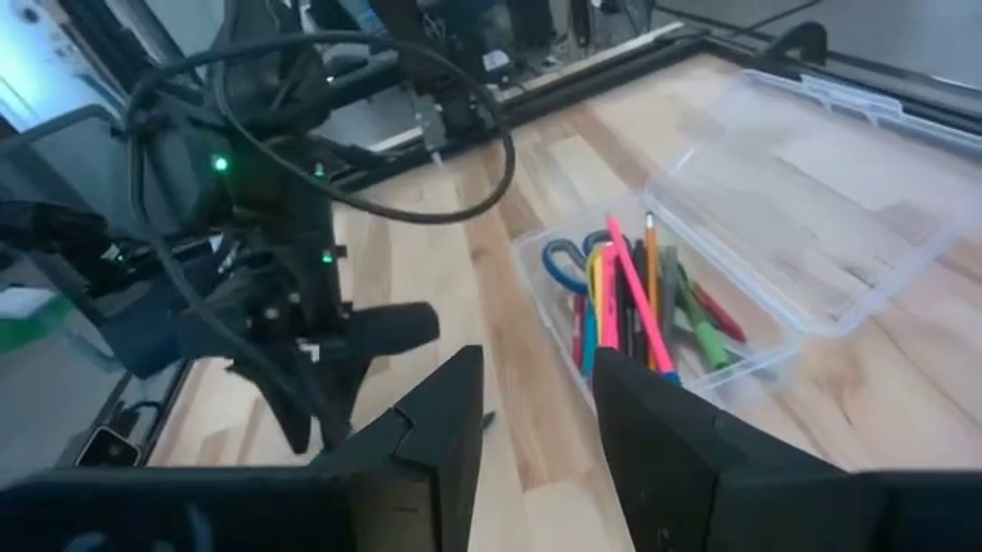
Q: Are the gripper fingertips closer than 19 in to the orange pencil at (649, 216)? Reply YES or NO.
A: YES
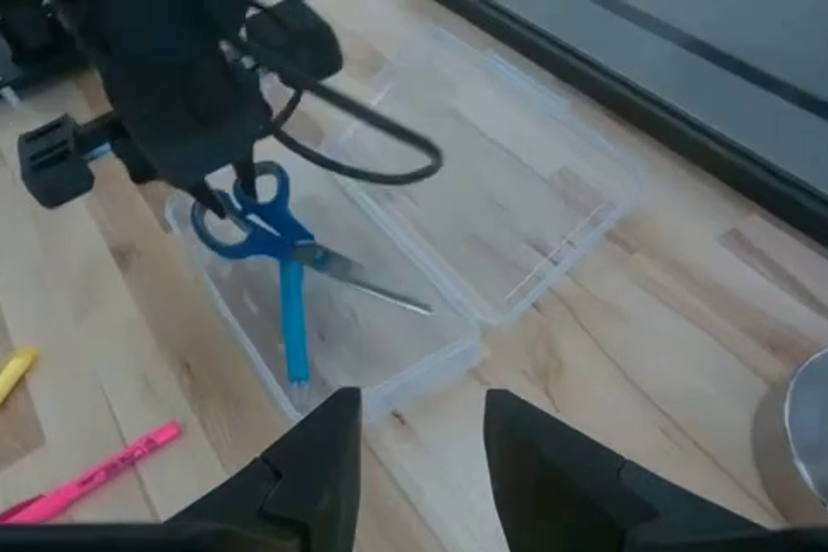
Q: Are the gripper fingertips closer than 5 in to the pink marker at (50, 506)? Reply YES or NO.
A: NO
